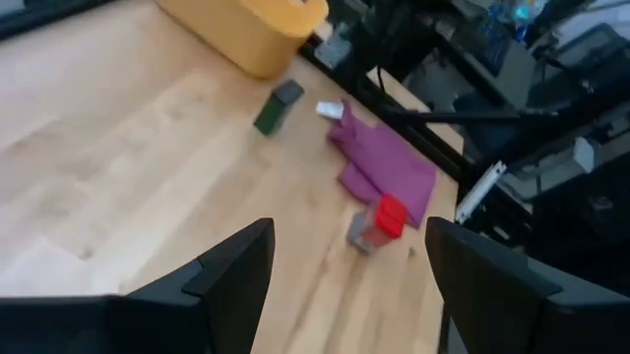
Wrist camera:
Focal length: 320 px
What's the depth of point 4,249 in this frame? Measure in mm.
The camera is 300 millimetres from point 4,249.
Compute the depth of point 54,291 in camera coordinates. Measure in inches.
Point 54,291 sits about 12.0 inches away.
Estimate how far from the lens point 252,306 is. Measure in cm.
8.4 centimetres, roughly.
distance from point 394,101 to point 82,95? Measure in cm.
Best guess: 59.0 centimetres.
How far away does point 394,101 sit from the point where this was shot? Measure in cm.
Roughly 74.0 centimetres from the viewpoint.
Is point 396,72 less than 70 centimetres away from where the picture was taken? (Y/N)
N
